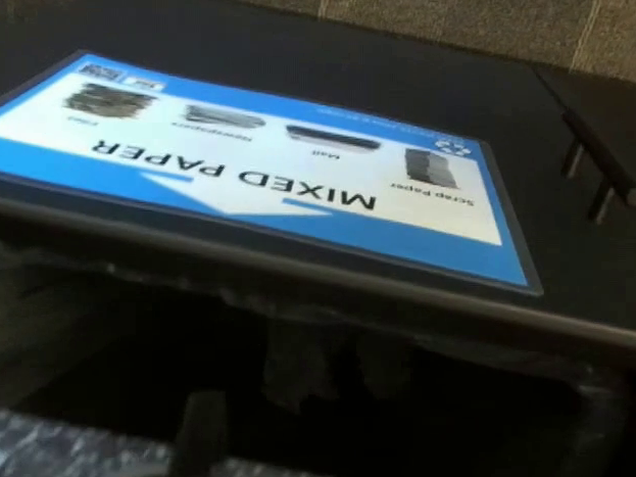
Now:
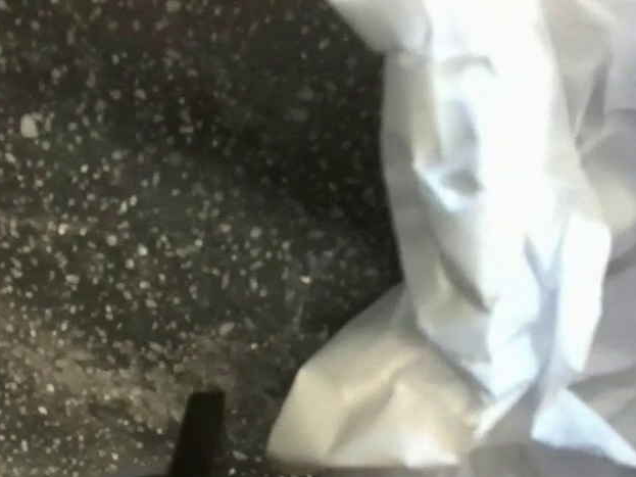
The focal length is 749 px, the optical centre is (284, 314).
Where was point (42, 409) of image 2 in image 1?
out of view
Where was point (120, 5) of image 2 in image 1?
out of view
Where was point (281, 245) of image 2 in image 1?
out of view
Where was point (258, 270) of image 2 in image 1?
out of view
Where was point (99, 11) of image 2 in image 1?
out of view
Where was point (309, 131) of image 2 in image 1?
out of view
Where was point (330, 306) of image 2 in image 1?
out of view
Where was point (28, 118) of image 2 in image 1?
out of view
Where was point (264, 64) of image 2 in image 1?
out of view
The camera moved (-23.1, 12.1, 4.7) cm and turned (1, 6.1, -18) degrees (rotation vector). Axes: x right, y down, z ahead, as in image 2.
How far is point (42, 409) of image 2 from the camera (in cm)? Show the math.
Match in image 1: out of view, so can't triangulate
Depth by eye ≈ 19.9 cm
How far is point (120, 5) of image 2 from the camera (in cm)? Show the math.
Match in image 1: out of view, so can't triangulate
Depth by eye ≈ 14.7 cm
